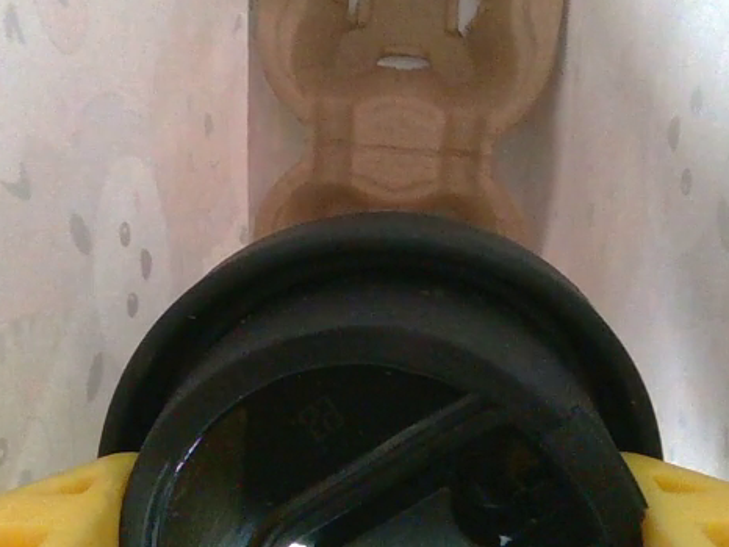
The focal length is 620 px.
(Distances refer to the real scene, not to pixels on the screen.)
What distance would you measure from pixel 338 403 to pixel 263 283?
21mm

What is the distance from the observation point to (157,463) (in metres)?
0.08

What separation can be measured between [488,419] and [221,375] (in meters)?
0.03

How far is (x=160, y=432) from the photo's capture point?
0.246 ft

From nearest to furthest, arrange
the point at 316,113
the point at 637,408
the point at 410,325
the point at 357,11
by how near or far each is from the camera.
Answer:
the point at 410,325 < the point at 637,408 < the point at 316,113 < the point at 357,11

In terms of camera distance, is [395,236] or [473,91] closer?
[395,236]

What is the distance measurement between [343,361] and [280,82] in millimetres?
164

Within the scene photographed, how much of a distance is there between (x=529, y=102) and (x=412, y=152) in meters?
0.04

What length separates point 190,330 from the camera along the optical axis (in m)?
0.09

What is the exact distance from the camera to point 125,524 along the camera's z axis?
8.1 centimetres

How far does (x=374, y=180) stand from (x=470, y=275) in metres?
0.14

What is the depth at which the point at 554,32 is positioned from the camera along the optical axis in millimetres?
211

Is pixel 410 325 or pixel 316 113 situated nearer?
pixel 410 325

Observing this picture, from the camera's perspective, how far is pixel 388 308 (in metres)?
0.08

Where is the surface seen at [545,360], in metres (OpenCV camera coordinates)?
(0.024, 0.011, 0.080)

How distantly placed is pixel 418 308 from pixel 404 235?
0.01m

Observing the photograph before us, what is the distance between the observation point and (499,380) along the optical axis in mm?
72

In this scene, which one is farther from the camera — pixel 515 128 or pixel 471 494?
pixel 515 128

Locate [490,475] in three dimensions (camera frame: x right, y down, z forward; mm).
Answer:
(16, 26, 78)

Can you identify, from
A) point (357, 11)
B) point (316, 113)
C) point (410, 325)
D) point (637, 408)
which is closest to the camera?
point (410, 325)

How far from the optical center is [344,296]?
81 millimetres

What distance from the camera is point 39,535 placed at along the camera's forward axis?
2.75 inches

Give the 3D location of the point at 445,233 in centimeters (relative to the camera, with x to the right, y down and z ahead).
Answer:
(1.1, -0.6, 8.7)
